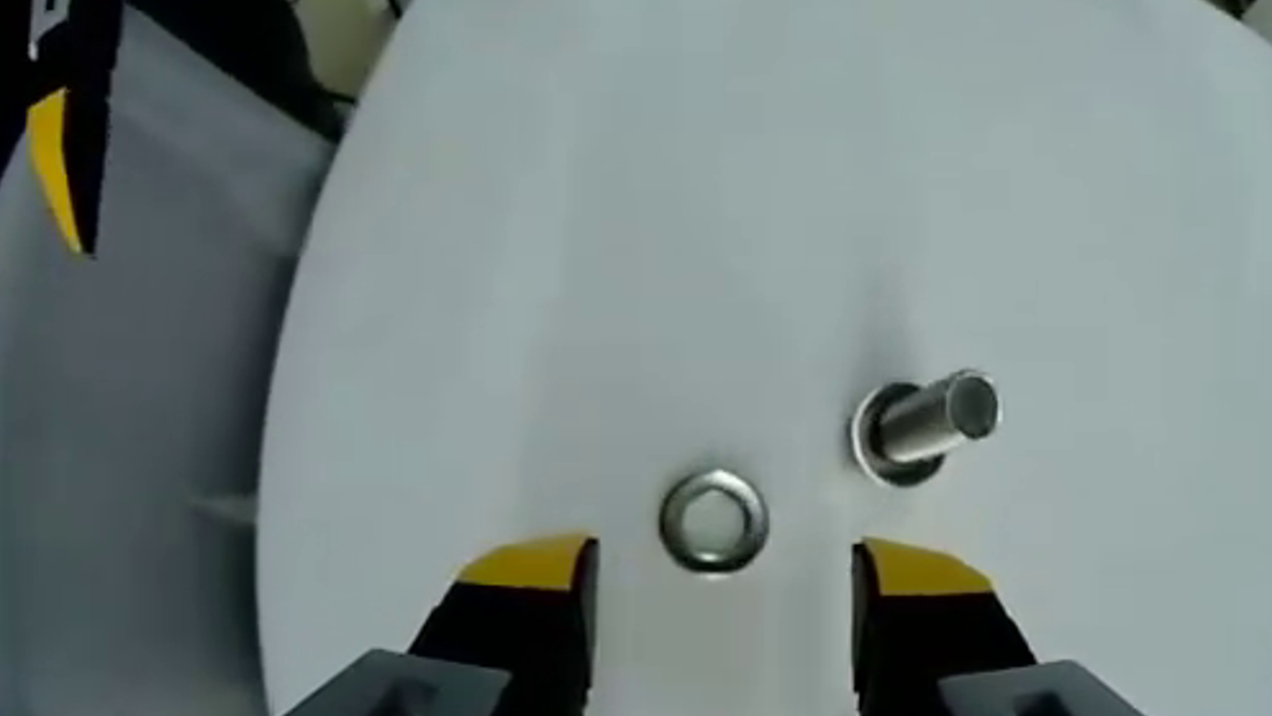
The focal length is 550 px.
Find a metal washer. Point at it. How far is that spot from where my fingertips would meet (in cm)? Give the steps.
Where the fingertips would meet: pixel (717, 557), depth ≈ 12.5 cm
Metal washer: pixel (709, 483), depth ≈ 17.2 cm
Forward = object depth - fingertip depth = 17.2 - 12.5 = 4.7 cm
Right of the fingertips ≈ -0.2 cm
Down from the fingertips ≈ -0.4 cm
Total distance = √(forward² + right² + down²) = √(4.7² + (-0.2)² + (-0.4)²) = 4.7 cm
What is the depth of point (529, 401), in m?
0.182
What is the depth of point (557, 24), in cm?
25.0
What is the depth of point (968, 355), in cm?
18.9
